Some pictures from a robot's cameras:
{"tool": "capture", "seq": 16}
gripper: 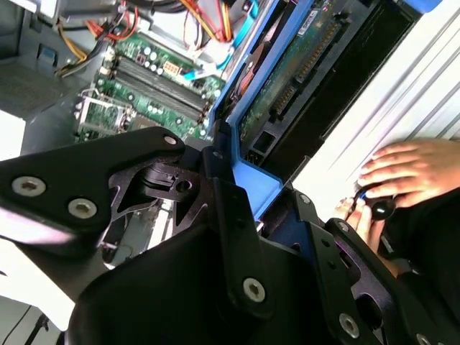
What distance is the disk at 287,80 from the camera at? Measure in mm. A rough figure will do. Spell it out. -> One hundred twenty-seven millimetres
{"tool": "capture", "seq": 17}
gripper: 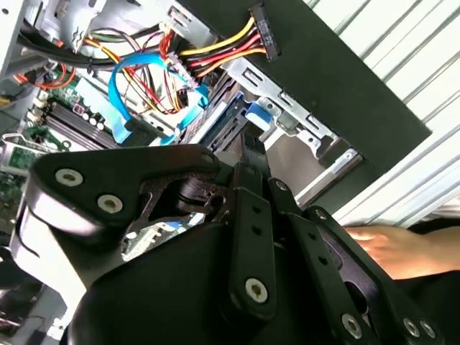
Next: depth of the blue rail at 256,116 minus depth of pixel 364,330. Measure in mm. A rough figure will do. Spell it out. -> One hundred six millimetres
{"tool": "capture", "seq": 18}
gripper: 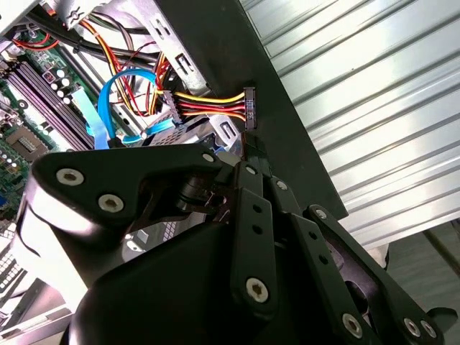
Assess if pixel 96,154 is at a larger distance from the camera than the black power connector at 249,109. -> Nope
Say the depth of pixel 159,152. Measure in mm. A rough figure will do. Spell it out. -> One hundred one millimetres
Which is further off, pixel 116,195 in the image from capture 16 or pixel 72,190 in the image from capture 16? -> Pixel 116,195 in the image from capture 16
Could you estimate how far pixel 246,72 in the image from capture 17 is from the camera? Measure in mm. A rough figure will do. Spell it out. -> One hundred fifty-four millimetres
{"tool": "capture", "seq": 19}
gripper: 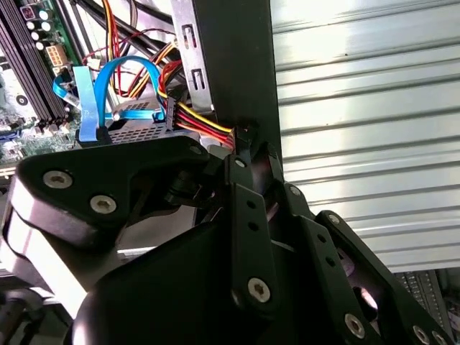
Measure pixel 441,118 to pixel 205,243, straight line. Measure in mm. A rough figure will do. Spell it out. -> Three hundred ninety-two millimetres
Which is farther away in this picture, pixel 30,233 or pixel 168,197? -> Pixel 168,197
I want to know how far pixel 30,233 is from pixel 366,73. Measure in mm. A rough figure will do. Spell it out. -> Three hundred fifty-one millimetres
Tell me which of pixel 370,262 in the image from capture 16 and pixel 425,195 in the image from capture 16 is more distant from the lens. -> Pixel 425,195 in the image from capture 16
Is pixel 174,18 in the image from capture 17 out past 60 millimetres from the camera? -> Yep
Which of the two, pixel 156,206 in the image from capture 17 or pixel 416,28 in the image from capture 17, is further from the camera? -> Pixel 416,28 in the image from capture 17
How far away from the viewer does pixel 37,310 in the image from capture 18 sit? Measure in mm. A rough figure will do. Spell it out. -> Three hundred seventeen millimetres
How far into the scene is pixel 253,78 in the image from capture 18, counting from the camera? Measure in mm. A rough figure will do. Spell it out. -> One hundred sixty millimetres
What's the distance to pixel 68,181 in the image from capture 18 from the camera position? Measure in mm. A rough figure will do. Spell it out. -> Seventy-one millimetres
